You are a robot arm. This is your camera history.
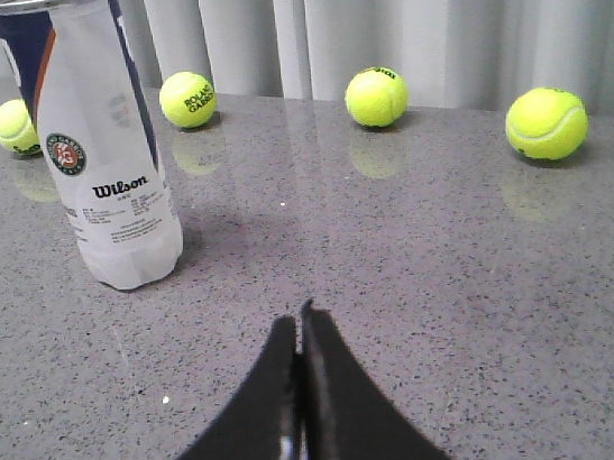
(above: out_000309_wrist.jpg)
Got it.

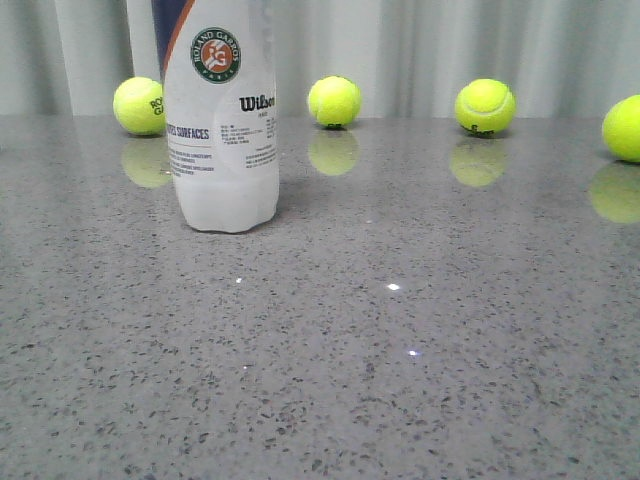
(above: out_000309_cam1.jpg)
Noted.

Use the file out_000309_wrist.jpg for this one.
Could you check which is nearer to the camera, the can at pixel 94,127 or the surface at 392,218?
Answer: The can at pixel 94,127.
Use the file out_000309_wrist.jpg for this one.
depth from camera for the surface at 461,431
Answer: 29.0 centimeters.
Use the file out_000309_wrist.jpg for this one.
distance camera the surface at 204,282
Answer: 41.3 centimeters.
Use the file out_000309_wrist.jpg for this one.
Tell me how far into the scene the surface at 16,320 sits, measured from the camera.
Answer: 39.6 centimeters.
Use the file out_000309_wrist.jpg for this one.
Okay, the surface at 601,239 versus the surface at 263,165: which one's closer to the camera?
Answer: The surface at 601,239.
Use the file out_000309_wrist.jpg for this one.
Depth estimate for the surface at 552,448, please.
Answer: 27.8 centimeters.
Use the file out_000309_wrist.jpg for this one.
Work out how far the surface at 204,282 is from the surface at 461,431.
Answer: 20.8 centimeters.
